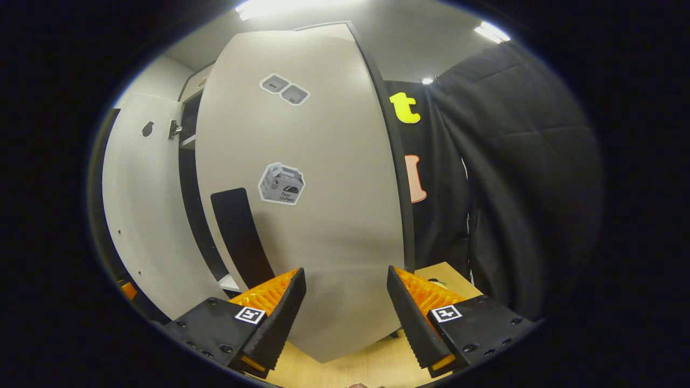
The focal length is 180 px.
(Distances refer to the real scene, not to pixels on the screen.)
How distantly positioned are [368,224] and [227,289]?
0.451m

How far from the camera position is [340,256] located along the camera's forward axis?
24.2 centimetres

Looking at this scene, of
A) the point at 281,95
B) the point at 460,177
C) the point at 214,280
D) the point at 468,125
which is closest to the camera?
the point at 281,95

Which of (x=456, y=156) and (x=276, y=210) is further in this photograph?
(x=456, y=156)

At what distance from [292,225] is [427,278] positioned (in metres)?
0.779

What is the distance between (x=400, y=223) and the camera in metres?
0.247

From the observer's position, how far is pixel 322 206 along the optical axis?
0.229m

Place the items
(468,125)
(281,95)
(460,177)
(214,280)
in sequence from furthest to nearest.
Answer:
1. (460,177)
2. (468,125)
3. (214,280)
4. (281,95)

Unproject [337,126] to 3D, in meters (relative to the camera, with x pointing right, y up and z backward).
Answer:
(-0.012, 0.113, -0.219)

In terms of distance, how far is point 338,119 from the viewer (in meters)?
0.218

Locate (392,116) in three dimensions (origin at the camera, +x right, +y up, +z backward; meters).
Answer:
(0.068, 0.137, -0.220)

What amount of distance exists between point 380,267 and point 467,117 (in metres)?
1.036

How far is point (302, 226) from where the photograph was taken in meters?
0.228

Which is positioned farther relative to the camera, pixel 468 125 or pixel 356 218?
pixel 468 125

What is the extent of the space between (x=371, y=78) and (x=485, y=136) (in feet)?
2.719

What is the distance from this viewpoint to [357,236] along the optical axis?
0.241m

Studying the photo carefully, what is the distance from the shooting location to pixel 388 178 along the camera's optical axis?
23.6 cm

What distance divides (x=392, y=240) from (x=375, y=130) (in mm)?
186

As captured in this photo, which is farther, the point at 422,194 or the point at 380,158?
the point at 422,194

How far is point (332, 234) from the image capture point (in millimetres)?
236

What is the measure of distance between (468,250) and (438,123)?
993mm

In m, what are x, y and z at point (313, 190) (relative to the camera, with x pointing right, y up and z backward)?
(-0.043, 0.011, -0.225)

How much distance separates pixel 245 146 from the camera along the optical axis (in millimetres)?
202
